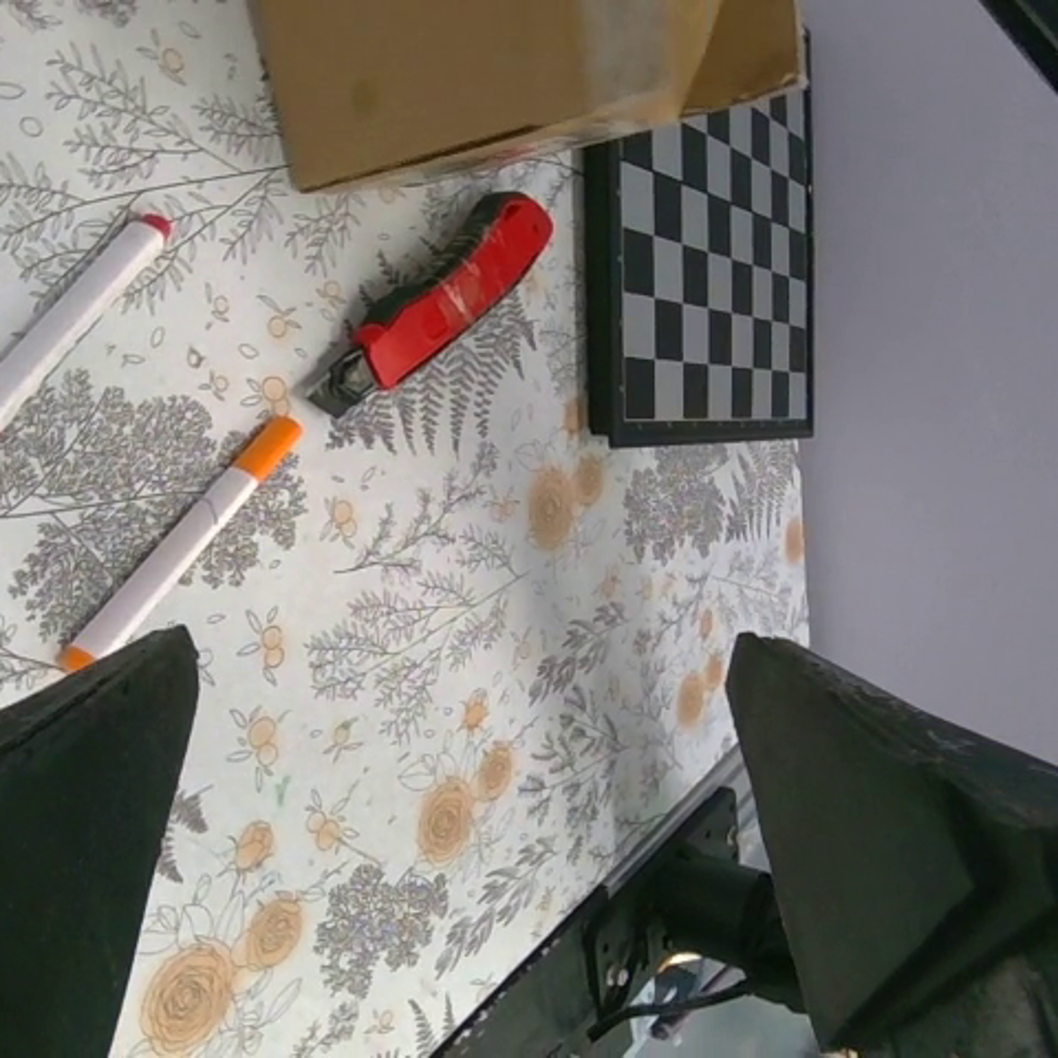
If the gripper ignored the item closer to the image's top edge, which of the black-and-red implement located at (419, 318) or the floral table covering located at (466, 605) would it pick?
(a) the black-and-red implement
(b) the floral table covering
(b)
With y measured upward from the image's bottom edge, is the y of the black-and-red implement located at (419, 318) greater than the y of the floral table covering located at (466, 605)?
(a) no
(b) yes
(b)
